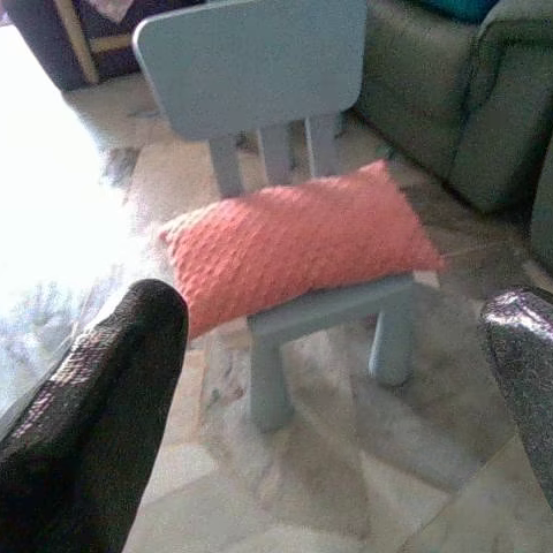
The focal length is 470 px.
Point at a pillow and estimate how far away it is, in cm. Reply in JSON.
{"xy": [247, 254], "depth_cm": 72.7}
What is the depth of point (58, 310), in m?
1.173
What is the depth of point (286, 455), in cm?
89.8
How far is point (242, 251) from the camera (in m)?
0.731
